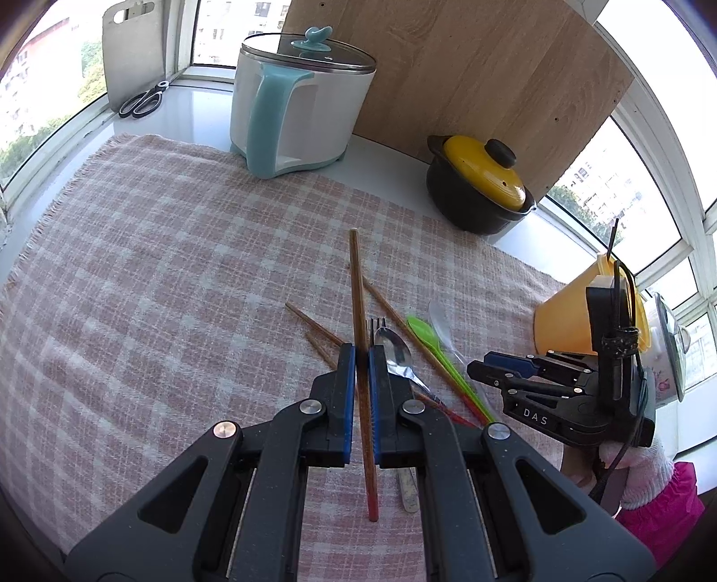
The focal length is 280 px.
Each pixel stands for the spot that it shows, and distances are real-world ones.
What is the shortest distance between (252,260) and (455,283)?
0.742 ft

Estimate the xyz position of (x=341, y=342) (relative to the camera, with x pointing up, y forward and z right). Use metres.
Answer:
(-0.051, 0.235, -0.016)

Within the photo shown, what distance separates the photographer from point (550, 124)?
32.8 centimetres

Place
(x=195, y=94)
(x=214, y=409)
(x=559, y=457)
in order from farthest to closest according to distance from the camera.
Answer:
(x=195, y=94)
(x=559, y=457)
(x=214, y=409)

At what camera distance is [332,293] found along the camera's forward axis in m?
0.258

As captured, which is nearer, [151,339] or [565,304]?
[151,339]

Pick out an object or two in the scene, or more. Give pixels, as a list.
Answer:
- chopstick (359, 291)

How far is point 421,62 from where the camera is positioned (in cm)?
30.3

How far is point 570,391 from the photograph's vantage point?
146 millimetres

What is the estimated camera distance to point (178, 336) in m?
0.189

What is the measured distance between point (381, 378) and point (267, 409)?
0.447 ft

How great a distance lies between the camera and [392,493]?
181 mm

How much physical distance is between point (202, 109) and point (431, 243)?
43.2 cm

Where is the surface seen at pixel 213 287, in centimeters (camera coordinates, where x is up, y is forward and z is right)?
(-0.4, 22.1, -12.9)

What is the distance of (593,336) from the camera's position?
122 millimetres

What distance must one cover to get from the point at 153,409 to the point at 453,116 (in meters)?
0.524

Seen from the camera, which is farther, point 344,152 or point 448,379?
point 344,152

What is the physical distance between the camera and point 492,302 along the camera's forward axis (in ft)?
1.061
